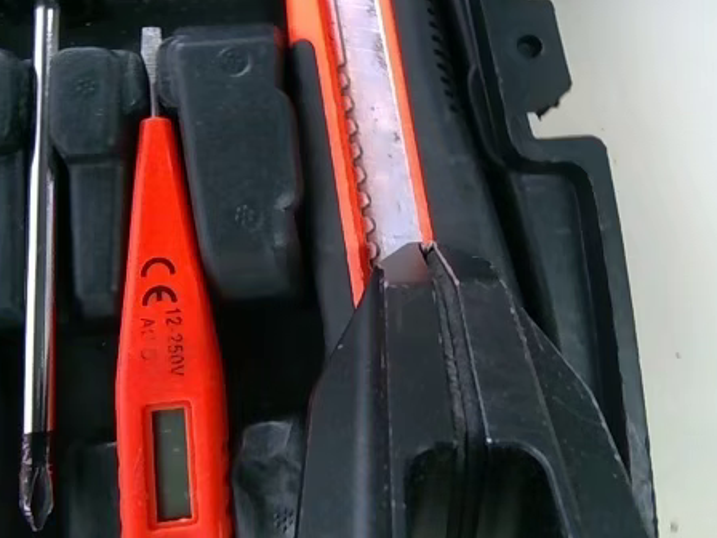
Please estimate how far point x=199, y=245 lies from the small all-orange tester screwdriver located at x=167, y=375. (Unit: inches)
It comes to 0.9 in.
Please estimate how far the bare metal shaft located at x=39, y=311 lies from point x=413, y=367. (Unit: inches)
It comes to 2.8 in.
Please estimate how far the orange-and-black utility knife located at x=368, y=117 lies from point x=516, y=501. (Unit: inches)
It comes to 3.0 in.
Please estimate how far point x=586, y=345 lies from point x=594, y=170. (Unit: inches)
It comes to 1.2 in.
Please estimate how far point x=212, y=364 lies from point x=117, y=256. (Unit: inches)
It comes to 1.0 in.
